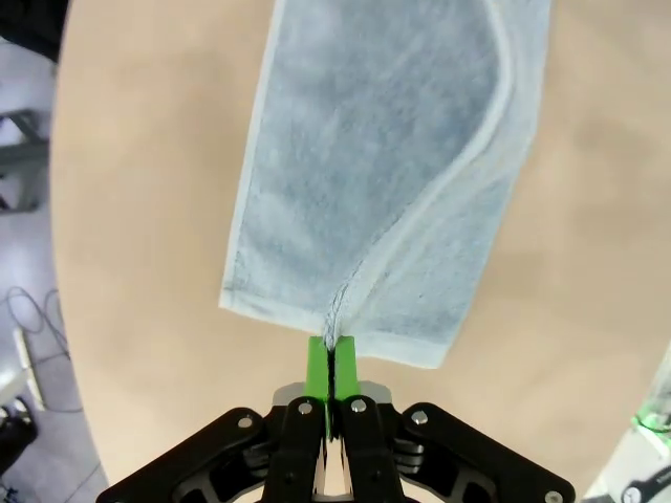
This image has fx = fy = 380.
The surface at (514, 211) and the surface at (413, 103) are ten centimetres apart.
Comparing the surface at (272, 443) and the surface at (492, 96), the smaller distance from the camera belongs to the surface at (272, 443).
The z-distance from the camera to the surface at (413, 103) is twenty-three centimetres.
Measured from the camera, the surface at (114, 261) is twenty-seven centimetres away.
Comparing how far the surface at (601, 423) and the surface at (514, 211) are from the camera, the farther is the surface at (601, 423).
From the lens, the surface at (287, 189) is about twenty-five centimetres away.
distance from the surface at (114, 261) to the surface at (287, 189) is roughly fifteen centimetres
